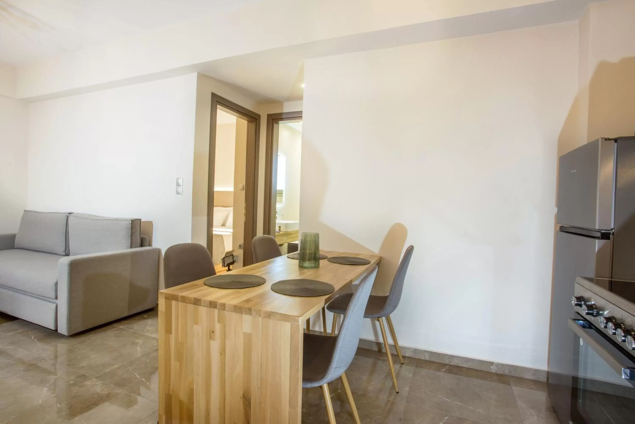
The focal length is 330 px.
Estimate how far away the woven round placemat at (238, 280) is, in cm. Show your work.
Opposite edges: (203, 281), (265, 281)
Real span ≈ 30.2 cm
Apparent span = 265 - 203 = 62 px
Depth = focal length × real span / apparent span = 330 × 30.2 / 62 = 160.7 cm
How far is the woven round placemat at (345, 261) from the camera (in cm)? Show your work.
Opposite edges: (327, 260), (370, 261)
Real span ≈ 29.9 cm
Apparent span = √((370 - 327)² + (261 - 260)²) = 43 px
Depth = focal length × real span / apparent span = 330 × 29.9 / 43 = 229.5 cm
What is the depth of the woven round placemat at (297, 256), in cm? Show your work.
Opposite edges: (287, 255), (327, 255)
Real span ≈ 29.7 cm
Apparent span = 327 - 287 = 40 px
Depth = focal length × real span / apparent span = 330 × 29.7 / 40 = 245.0 cm
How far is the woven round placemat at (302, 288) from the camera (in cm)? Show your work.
Opposite edges: (271, 287), (334, 287)
Real span ≈ 29.3 cm
Apparent span = 334 - 271 = 63 px
Depth = focal length × real span / apparent span = 330 × 29.3 / 63 = 153.5 cm
